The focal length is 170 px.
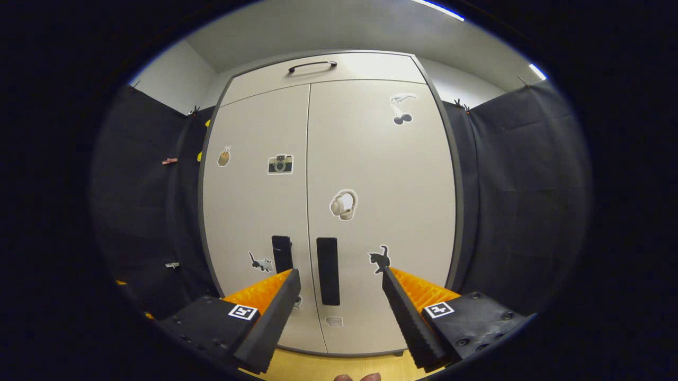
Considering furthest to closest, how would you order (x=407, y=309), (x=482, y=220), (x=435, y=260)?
(x=482, y=220) > (x=435, y=260) > (x=407, y=309)

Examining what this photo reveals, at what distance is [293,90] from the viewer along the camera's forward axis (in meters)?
0.29

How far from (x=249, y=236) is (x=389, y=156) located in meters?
0.30

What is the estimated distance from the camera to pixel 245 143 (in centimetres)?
29.1

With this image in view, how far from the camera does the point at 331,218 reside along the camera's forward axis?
26.6 centimetres

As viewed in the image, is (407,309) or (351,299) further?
(351,299)

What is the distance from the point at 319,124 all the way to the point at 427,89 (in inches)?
10.28

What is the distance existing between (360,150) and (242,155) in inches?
9.01

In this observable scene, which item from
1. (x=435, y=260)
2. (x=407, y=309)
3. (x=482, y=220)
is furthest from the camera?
(x=482, y=220)

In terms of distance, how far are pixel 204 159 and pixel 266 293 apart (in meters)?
0.38

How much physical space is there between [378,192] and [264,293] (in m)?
0.22

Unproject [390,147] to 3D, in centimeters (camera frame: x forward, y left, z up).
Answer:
(26.6, -8.4, 8.9)

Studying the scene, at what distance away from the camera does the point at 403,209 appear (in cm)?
25.8

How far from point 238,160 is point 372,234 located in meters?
0.30

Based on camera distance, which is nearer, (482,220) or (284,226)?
(284,226)

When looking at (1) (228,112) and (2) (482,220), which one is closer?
(1) (228,112)

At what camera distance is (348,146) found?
27.2 cm

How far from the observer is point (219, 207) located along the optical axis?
11.33 inches

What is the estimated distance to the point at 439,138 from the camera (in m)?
0.26

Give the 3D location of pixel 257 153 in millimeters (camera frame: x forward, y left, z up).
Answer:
(286, 156, 88)

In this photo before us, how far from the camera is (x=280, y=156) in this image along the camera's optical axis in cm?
28.0

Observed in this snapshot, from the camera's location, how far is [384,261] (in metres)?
0.26

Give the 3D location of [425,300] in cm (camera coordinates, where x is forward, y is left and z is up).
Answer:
(7.7, -5.4, -7.6)
